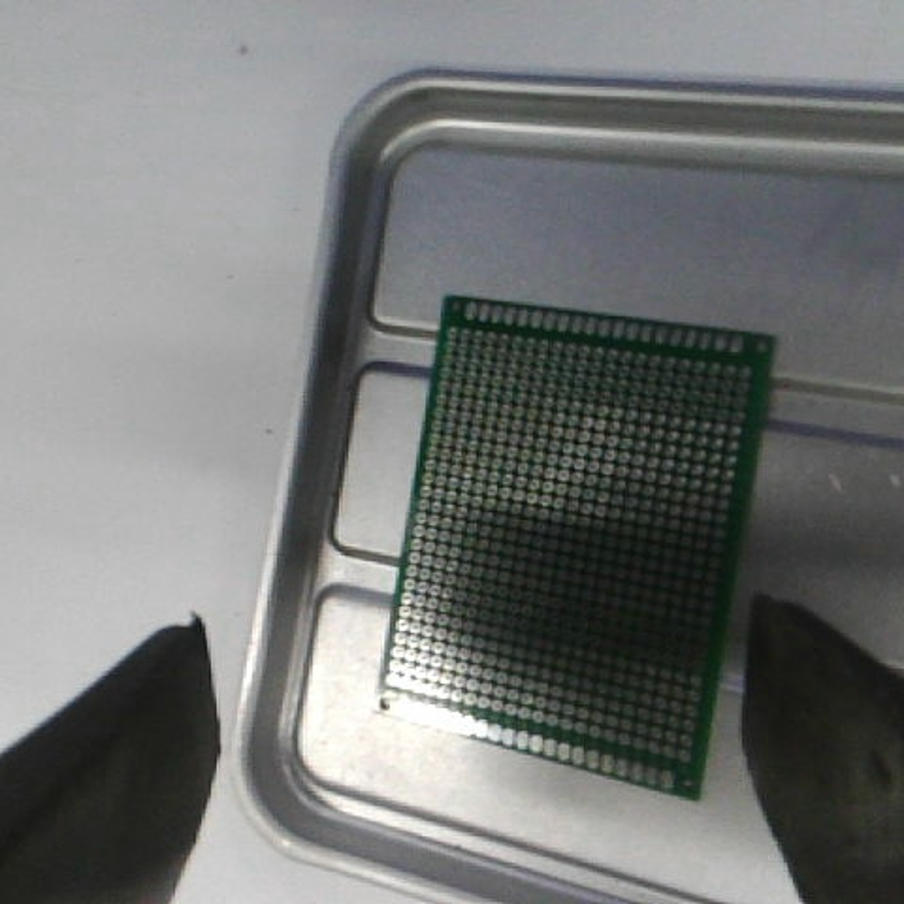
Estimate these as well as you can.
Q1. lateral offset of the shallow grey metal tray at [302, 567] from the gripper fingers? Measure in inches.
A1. 1.4 inches to the left.

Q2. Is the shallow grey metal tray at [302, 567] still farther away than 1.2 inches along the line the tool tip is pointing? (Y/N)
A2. Y.

